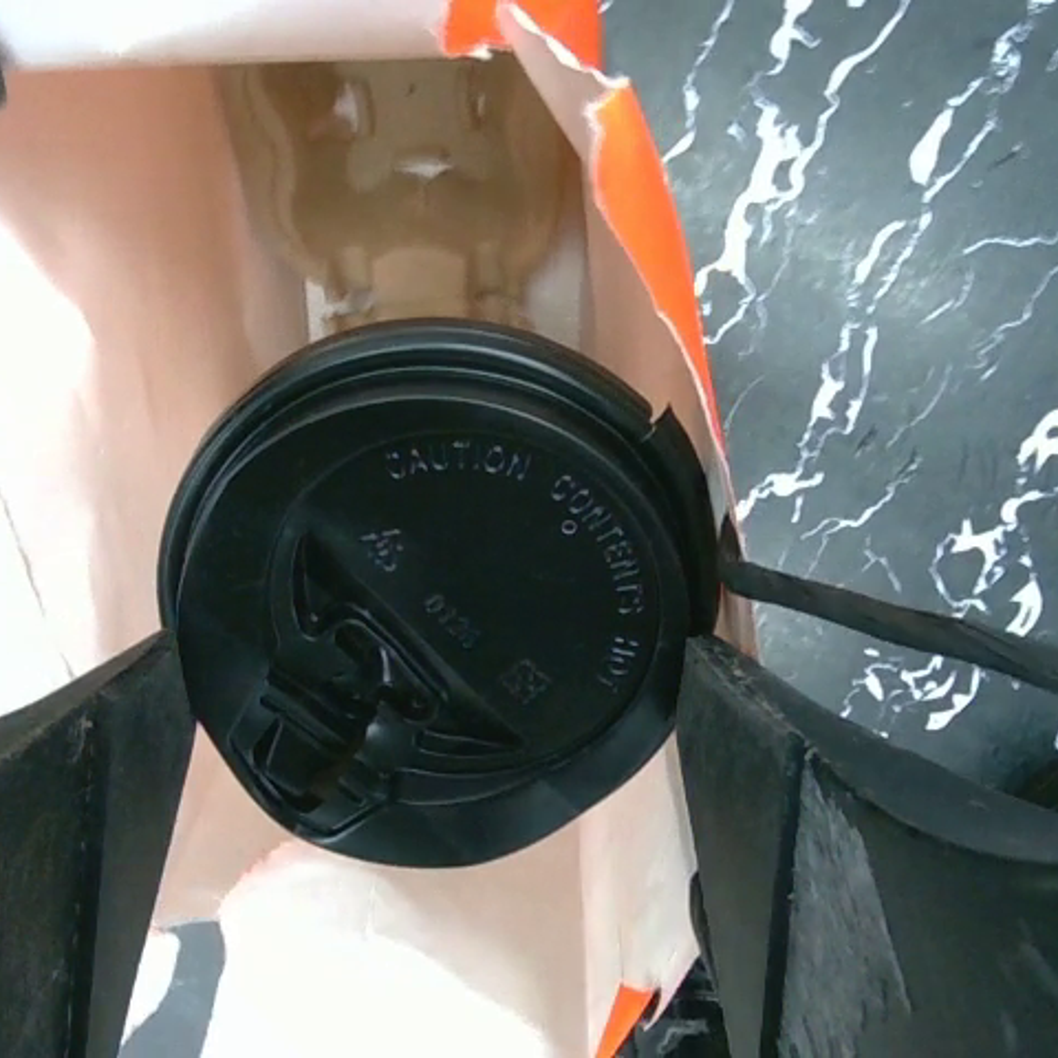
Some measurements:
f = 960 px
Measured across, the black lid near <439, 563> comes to 3.3in.
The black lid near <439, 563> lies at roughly 5.6in from the camera.
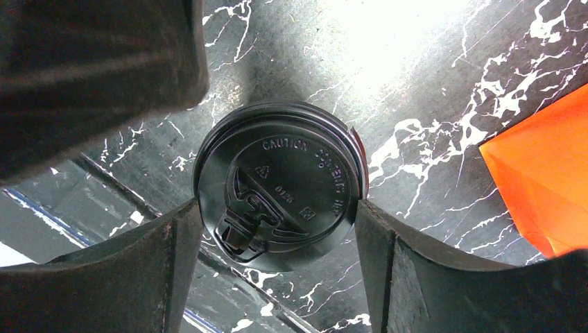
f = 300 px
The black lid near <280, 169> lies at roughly 5.5in from the camera.
